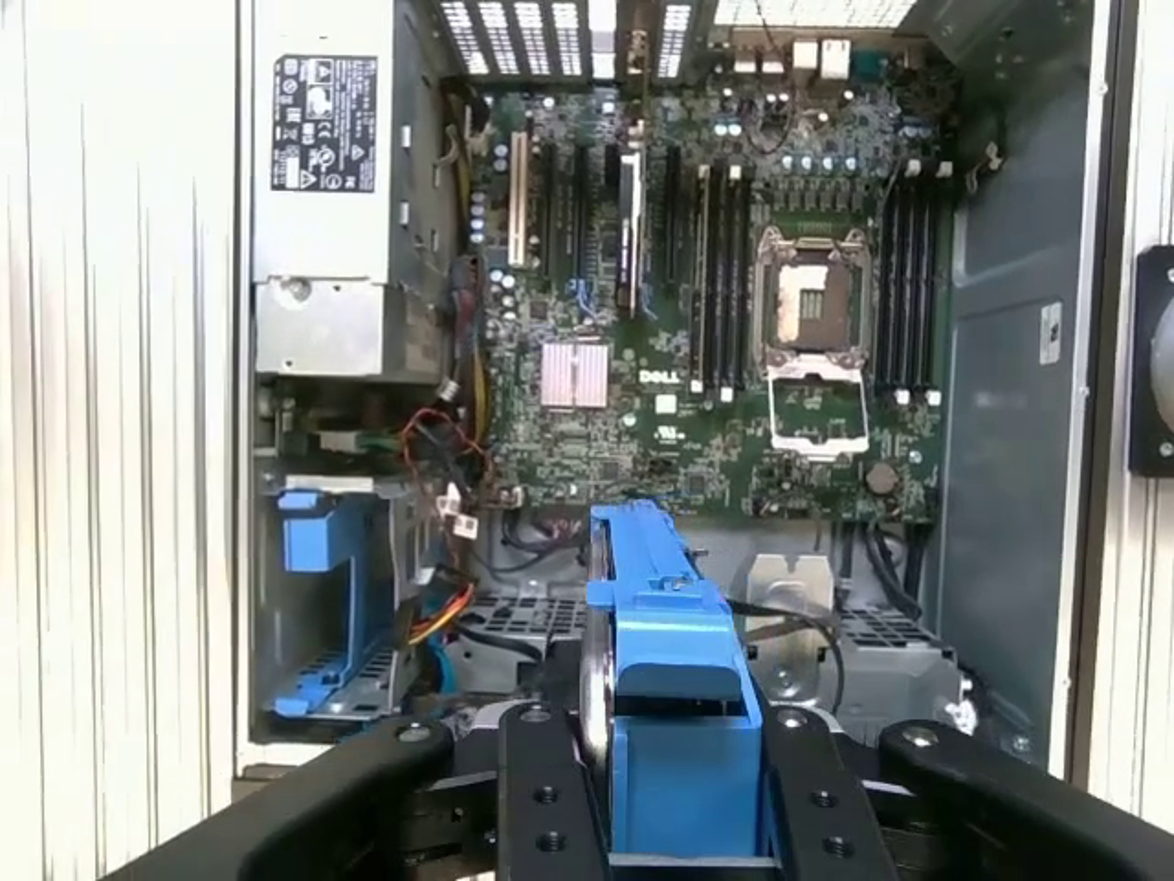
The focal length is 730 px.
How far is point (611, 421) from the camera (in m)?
0.49
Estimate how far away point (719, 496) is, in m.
0.50
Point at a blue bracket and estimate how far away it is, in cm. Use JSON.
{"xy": [323, 527], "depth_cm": 36.3}
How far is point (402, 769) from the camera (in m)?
0.10
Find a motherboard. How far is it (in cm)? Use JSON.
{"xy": [716, 257], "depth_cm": 48.2}
